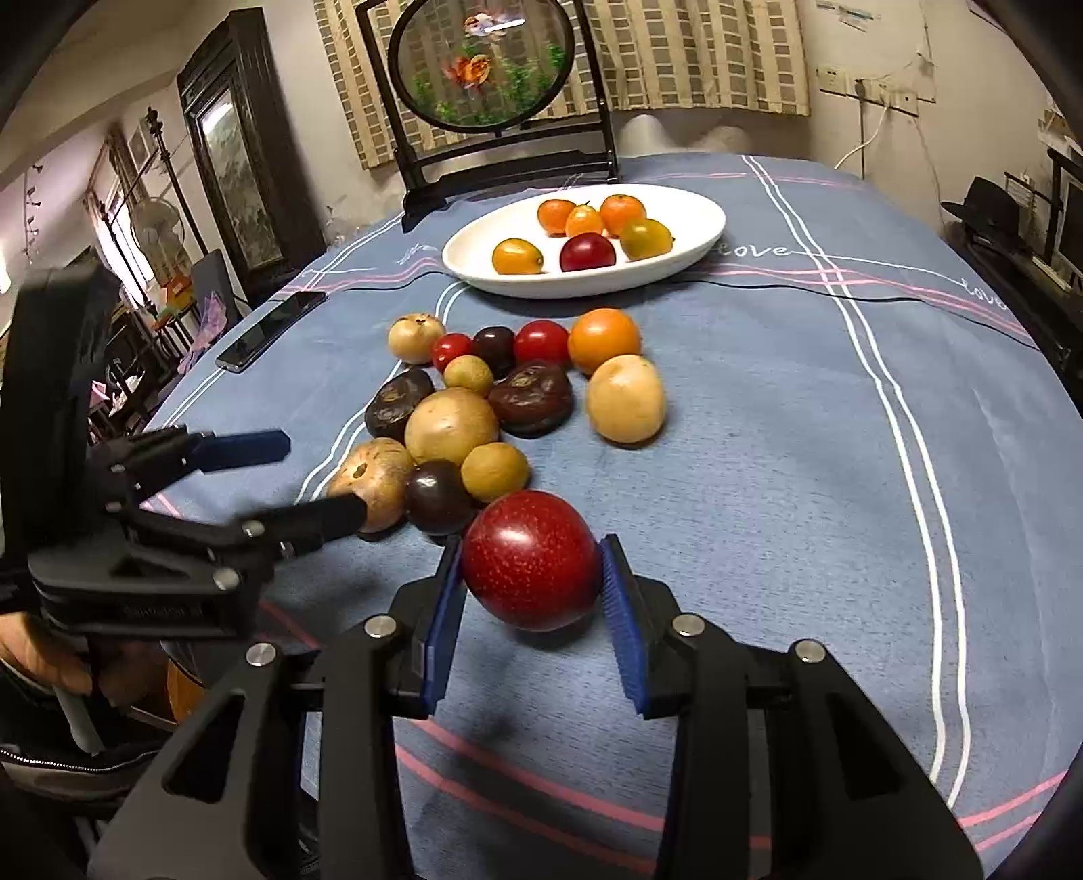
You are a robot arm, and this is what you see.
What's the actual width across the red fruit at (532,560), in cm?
About 3.5 cm

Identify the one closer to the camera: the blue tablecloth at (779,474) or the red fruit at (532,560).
The red fruit

